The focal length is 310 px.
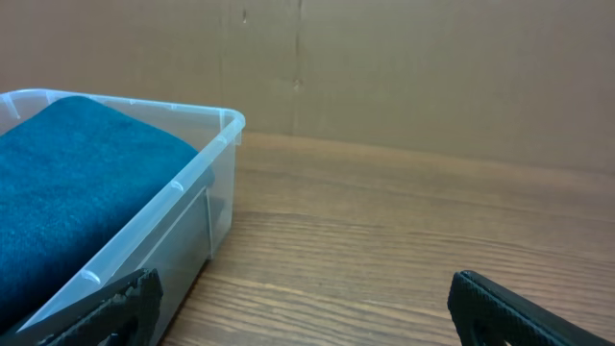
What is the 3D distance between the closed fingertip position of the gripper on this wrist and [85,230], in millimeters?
177

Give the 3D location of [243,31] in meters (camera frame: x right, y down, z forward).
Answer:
(-0.112, -0.257, 0.568)

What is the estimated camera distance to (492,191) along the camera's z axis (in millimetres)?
485

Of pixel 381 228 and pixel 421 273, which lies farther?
pixel 381 228

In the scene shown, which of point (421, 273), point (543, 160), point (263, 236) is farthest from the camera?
point (543, 160)

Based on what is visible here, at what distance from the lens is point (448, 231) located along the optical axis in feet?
1.290

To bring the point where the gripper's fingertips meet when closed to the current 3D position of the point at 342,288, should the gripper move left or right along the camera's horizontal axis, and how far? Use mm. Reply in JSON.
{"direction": "right", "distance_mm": 37}

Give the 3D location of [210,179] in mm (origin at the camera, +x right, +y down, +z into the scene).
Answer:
(-75, 6, 250)

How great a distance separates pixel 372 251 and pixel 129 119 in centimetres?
29.7

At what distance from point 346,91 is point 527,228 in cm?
36.0

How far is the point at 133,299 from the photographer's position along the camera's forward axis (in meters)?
0.081

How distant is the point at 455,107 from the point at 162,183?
52.0 centimetres

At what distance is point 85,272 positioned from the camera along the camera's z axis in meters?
0.137

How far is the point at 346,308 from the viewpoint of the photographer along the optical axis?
0.931 feet

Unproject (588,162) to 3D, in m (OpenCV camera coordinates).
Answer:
(0.532, -0.016, 0.579)

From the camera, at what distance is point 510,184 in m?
0.511

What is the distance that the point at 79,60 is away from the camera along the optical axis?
63.8cm

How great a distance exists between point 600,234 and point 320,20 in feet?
1.702

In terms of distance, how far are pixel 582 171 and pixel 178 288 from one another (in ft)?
2.314

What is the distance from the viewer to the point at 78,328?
62 millimetres

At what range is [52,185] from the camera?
9.41 inches

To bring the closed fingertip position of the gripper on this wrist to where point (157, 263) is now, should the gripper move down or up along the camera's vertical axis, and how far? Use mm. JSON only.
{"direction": "down", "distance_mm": 23}

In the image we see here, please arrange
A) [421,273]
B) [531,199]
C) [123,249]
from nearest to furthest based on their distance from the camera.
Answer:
[123,249], [421,273], [531,199]

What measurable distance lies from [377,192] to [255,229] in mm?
193

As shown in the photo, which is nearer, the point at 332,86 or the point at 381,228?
the point at 381,228

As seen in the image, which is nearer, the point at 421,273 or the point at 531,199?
the point at 421,273

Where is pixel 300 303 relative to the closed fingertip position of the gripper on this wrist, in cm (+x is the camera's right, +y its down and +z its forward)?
(-0.4, 8.6, 19.1)
